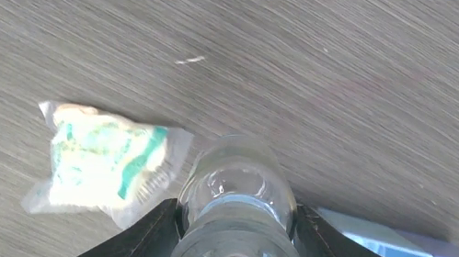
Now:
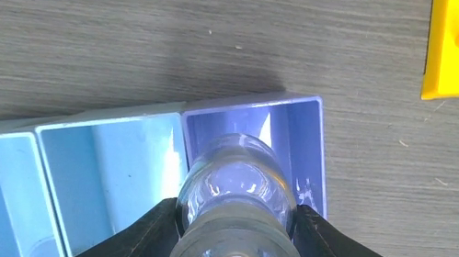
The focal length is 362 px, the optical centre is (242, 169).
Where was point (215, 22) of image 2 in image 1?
[428, 182]
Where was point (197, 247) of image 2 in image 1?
moved
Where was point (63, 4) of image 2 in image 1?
[339, 132]
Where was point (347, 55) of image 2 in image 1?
out of view
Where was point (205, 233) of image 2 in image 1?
moved
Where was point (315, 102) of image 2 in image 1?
out of view
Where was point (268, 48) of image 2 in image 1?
[452, 210]
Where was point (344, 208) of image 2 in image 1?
out of view
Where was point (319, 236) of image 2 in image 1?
on the gripper
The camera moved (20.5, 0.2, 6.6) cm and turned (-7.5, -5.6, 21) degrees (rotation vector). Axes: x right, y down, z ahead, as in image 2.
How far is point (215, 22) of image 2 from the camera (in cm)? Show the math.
In image 1: (428, 182)
Lens distortion: small
With the camera's turn undone = (428, 182) rotated by (7.5, 5.6, -21) degrees = (461, 55)
Shift in x = 461 − 215 = 246 px
Pixels from centre = 461 − 242 = 219 px
Depth = (focal length × move right − pixels from centre × move ahead) / shift = (362 × 20.5 − 219 × 6.6) / 246 = (7421 − 1445.4) / 246 = 5975.6 / 246 = 24.3 cm
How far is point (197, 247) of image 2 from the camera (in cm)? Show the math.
In image 1: it moved, so can't triangulate
Depth by eye ≈ 10.1 cm
